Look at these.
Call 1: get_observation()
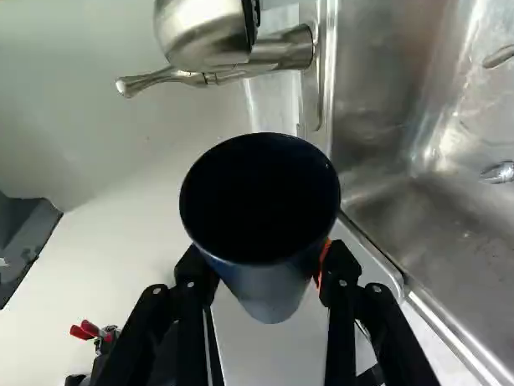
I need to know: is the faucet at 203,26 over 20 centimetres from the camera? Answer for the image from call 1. No
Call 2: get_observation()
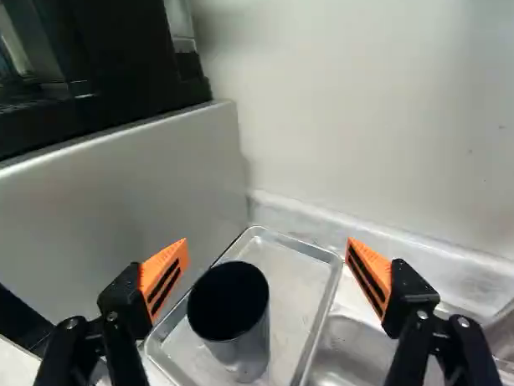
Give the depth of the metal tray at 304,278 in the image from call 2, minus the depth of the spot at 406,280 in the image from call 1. 13.2 centimetres
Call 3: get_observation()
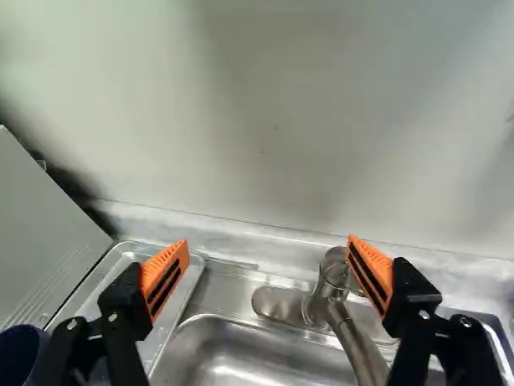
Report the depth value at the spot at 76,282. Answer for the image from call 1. 52.7 centimetres
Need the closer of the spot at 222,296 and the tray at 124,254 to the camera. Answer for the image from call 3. The spot at 222,296
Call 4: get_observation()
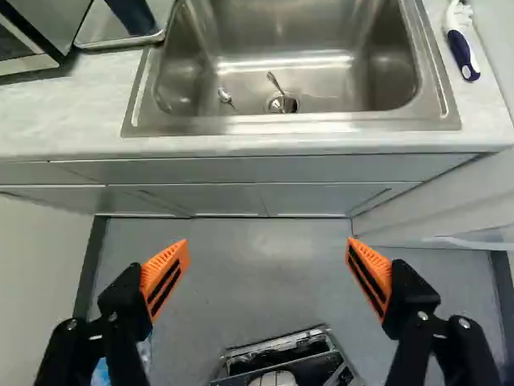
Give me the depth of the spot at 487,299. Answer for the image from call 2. 31.9 centimetres
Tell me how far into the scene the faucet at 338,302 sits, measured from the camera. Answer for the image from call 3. 24.9 centimetres
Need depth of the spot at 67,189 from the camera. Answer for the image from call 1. 40.2 centimetres
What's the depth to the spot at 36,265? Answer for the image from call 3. 34.0 centimetres
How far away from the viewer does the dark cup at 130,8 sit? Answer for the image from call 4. 43.0 centimetres
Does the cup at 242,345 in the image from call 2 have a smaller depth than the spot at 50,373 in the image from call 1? Yes
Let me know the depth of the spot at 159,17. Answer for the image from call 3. 21.1 centimetres
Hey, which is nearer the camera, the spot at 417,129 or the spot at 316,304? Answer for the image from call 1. The spot at 417,129
